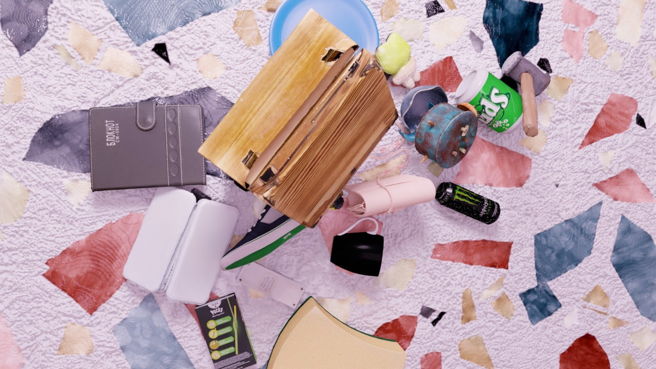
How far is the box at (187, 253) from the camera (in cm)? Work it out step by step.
Endpoints: (189, 191), (150, 292)
True size ≈ 20.9 cm
Size in pixels = √((189 - 150)² + (292 - 191)²) = 108 px
Focal length ≈ 470 px
Depth = focal length × true size / size in pixels = 470 × 20.9 / 108 = 91.0 cm
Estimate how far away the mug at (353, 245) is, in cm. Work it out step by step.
Endpoints: (366, 216), (366, 275)
True size ≈ 11.9 cm
Size in pixels = 275 - 216 = 59 px
Depth = focal length × true size / size in pixels = 470 × 11.9 / 59 = 94.8 cm
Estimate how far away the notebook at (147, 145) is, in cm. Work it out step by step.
Endpoints: (89, 141), (203, 141)
True size ≈ 21.7 cm
Size in pixels = 203 - 89 = 114 px
Depth = focal length × true size / size in pixels = 470 × 21.7 / 114 = 89.5 cm
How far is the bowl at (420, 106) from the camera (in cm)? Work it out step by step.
Endpoints: (402, 121), (441, 86)
True size ≈ 10.6 cm
Size in pixels = √((441 - 402)² + (121 - 86)²) = 52 px
Depth = focal length × true size / size in pixels = 470 × 10.6 / 52 = 95.8 cm
